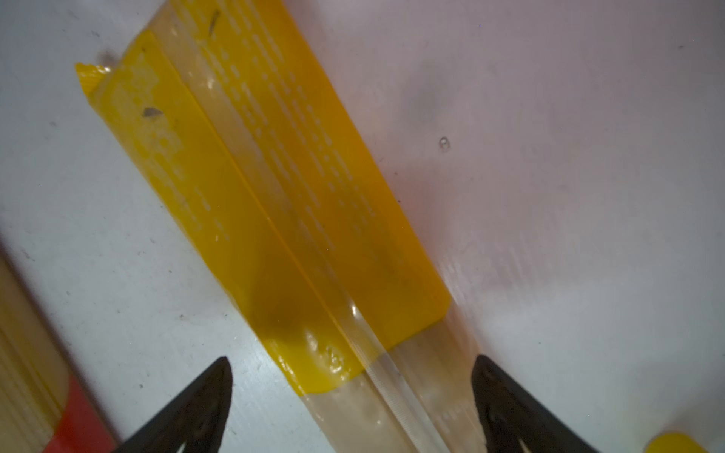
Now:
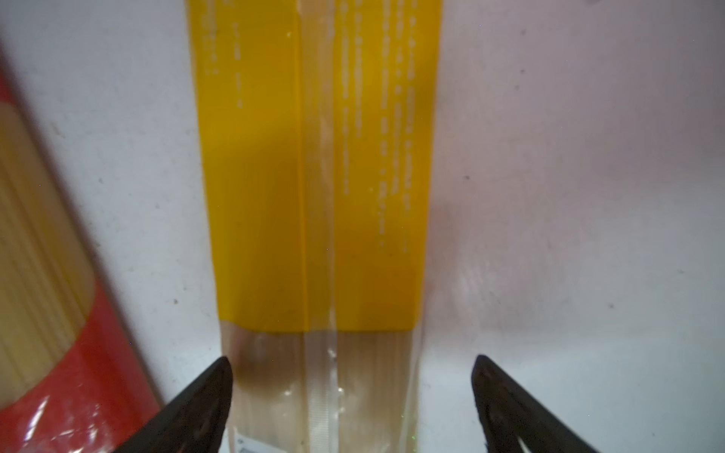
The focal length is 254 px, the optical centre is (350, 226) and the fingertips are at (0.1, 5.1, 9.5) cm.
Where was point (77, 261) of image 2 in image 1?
[51, 362]
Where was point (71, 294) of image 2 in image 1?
[45, 390]
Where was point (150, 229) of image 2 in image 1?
[114, 329]
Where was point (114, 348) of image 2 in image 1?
[89, 432]
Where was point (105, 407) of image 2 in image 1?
out of view
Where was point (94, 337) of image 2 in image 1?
[70, 428]
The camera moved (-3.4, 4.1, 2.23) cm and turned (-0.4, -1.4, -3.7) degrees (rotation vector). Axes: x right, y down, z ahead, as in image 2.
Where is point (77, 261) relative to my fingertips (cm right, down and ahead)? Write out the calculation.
Match in image 1: (51, 362)
Lens distortion: small, but non-square pixels can throw off triangulation
Estimated depth ≈ 11.5 cm
Right of the camera = (x − centre x) × depth / focal length = (77 − 350) × 11.5 / 254 = -12.4 cm
Down from the camera = (y − centre y) × depth / focal length = (261 − 226) × 11.5 / 254 = 1.6 cm
Offset = (right, down, depth) − fingertips = (-12.4, 1.6, 11.5) − (0.1, 5.1, 9.5) = (-12.5, -3.5, 2.0) cm
Between the fingers? no
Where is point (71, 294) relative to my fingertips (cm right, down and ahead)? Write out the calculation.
Match in image 1: (45, 390)
Lens distortion: small, but non-square pixels can throw off triangulation
Estimated depth ≈ 11.2 cm
Right of the camera ≈ -12.3 cm
Down from the camera ≈ 2.8 cm
Offset = (right, down, depth) − fingertips = (-12.3, 2.8, 11.2) − (0.1, 5.1, 9.5) = (-12.4, -2.3, 1.7) cm
Between the fingers? no
